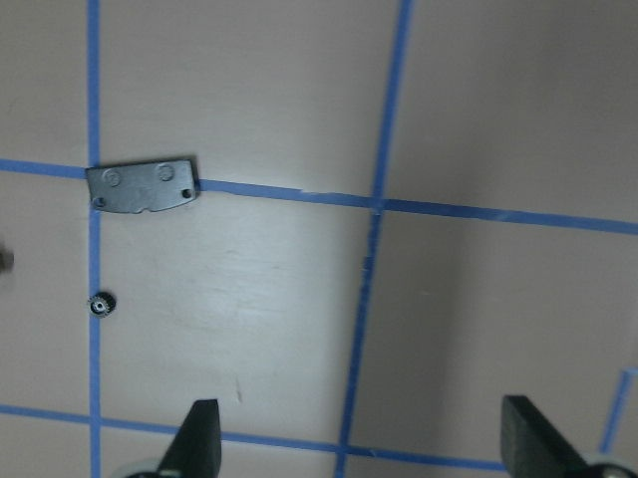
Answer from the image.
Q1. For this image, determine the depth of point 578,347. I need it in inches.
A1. 16.0

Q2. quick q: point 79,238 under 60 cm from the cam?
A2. yes

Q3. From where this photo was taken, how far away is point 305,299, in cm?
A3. 40.8

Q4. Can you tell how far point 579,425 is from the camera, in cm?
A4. 42.4

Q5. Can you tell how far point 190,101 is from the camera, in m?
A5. 0.374

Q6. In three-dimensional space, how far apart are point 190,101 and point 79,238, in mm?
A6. 157

